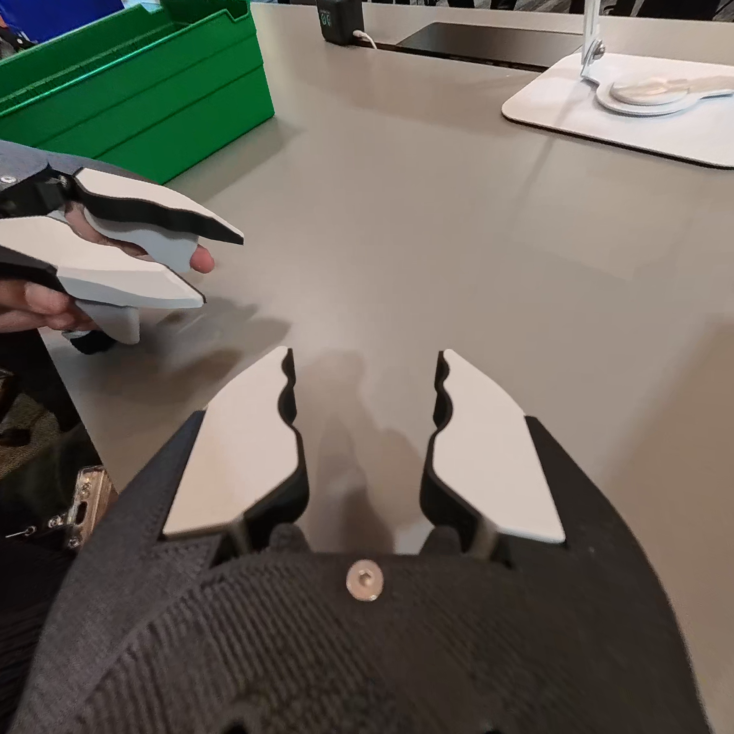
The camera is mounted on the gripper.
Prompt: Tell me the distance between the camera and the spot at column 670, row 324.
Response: 7.3 inches

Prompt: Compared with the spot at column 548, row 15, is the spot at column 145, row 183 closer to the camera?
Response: yes

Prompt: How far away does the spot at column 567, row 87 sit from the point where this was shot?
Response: 13.1 inches

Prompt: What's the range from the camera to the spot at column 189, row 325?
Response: 9.7 inches

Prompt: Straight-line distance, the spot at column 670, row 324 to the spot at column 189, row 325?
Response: 13.0 inches

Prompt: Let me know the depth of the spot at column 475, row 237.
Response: 9.7 inches

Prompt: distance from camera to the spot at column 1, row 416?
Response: 40.1 inches

